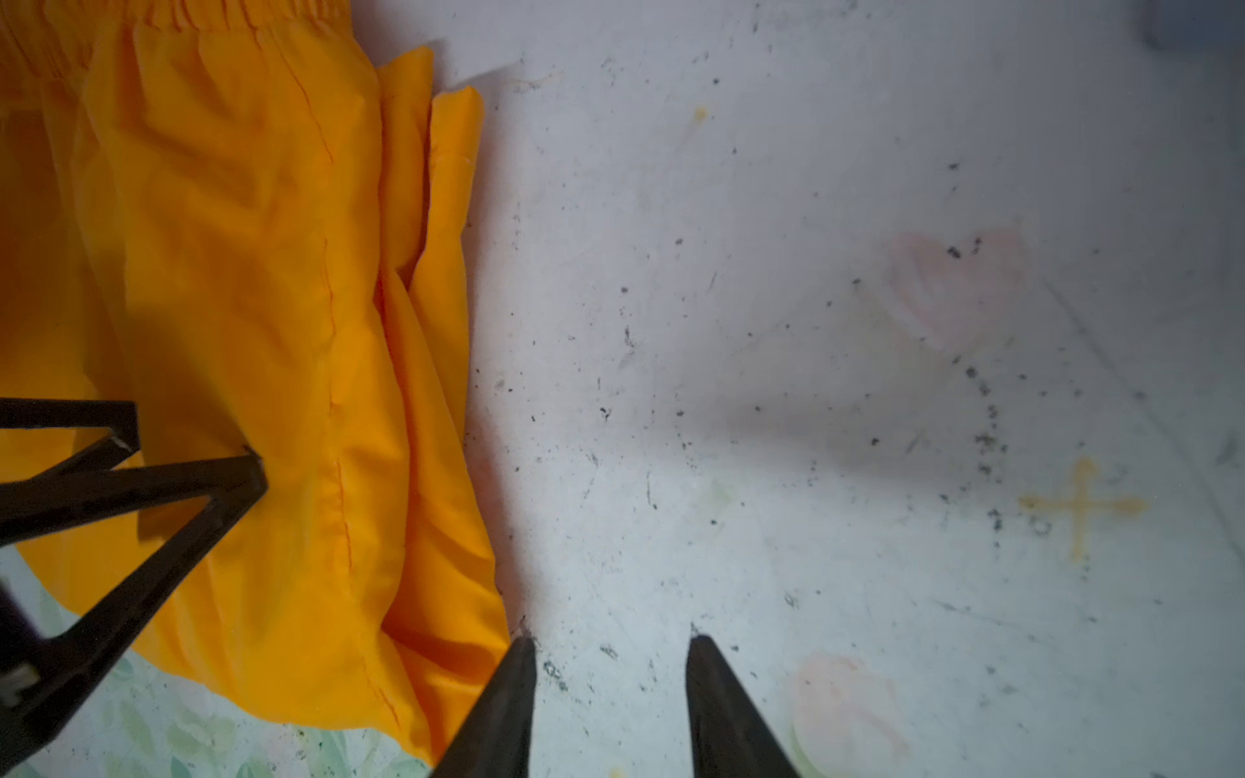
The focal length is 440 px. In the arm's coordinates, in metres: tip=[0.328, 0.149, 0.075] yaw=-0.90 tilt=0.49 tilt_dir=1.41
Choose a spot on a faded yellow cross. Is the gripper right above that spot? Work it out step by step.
Faded yellow cross: pixel (1078, 506)
Spot straight below the gripper: (667, 542)
Offset right in the picture ≈ 0.112 m
Offset up in the picture ≈ 0.024 m
Picture right, in the arm's axes = (cos(yaw), sin(yaw)) = (cos(-0.90), sin(-0.90)) = (0.622, -0.783)
Picture up, in the arm's axes = (-sin(yaw), cos(yaw)) = (0.783, 0.622)
Move = offset right × picture right + offset up × picture up = 0.112 × (0.622, -0.783) + 0.024 × (0.783, 0.622) = (0.088, -0.073) m
Target = tip + move = (0.328, 0.149) + (0.088, -0.073) = (0.416, 0.076) m
Length of the move = √(0.088² + (-0.073)²) = 0.114 m
Lined up (within 0.02 m)? 0.114 ≥ 0.02, so no
